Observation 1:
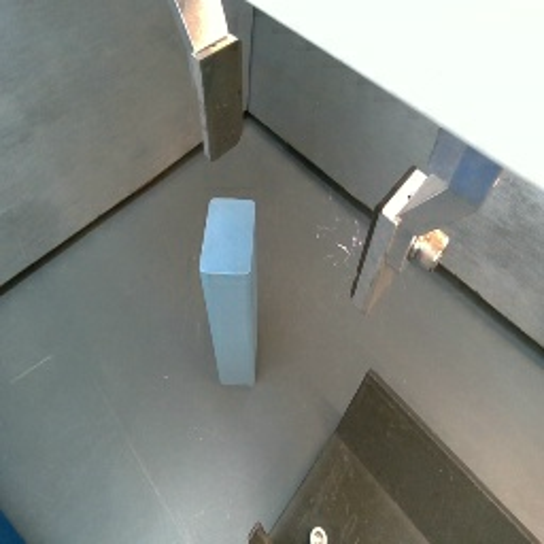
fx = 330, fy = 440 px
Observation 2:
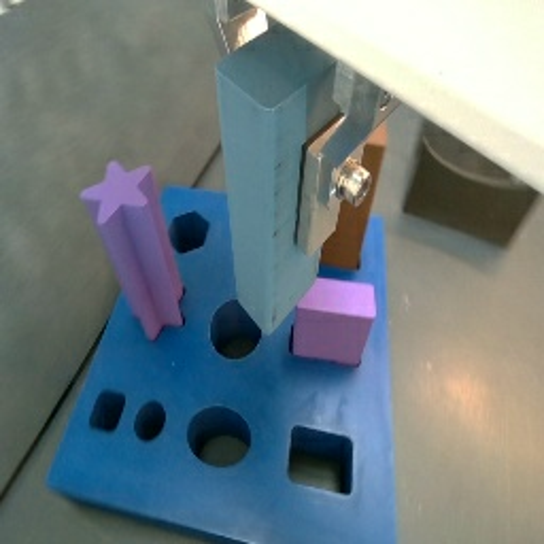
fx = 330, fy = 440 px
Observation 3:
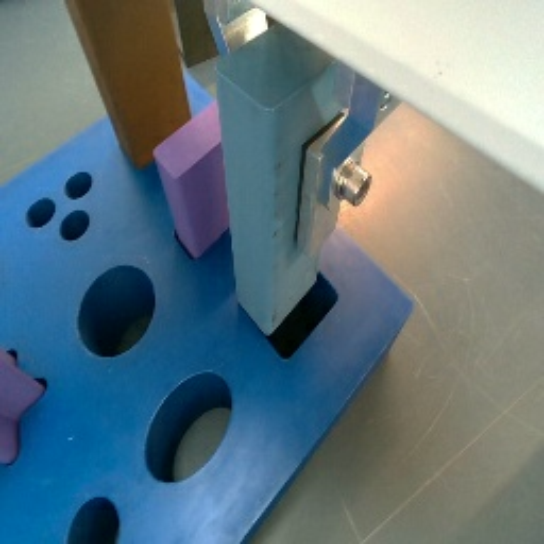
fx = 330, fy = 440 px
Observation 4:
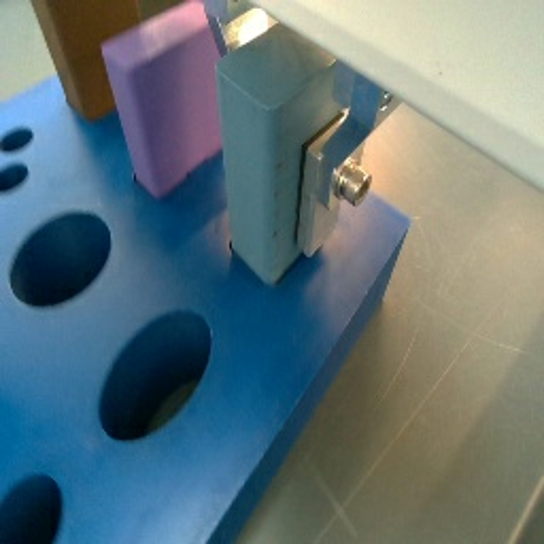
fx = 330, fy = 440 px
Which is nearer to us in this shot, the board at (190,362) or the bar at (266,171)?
bar
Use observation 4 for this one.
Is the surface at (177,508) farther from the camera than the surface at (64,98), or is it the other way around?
surface at (64,98)
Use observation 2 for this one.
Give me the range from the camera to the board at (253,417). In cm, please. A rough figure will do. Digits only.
24
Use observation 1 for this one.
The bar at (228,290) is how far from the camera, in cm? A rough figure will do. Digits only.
17
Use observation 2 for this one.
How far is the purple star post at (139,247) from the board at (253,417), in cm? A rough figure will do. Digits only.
12
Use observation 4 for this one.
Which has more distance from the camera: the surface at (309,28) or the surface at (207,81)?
surface at (207,81)
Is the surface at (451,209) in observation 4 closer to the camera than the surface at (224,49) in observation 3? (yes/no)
No
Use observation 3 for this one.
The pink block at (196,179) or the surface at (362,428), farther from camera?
surface at (362,428)
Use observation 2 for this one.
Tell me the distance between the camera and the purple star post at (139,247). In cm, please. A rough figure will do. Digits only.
22
